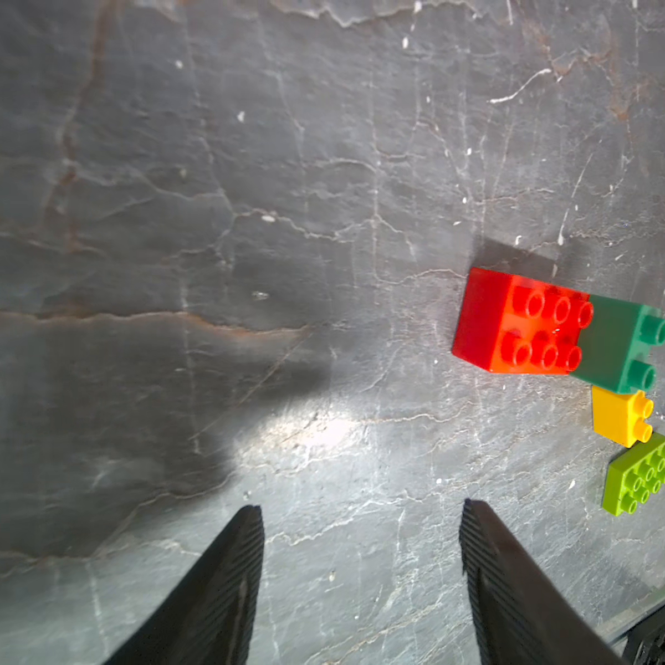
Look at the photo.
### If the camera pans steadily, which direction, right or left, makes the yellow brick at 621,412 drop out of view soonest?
left

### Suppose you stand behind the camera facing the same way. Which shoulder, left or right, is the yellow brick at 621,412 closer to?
right

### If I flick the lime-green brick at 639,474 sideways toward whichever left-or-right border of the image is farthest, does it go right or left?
left

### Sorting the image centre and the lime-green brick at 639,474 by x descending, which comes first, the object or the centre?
the object

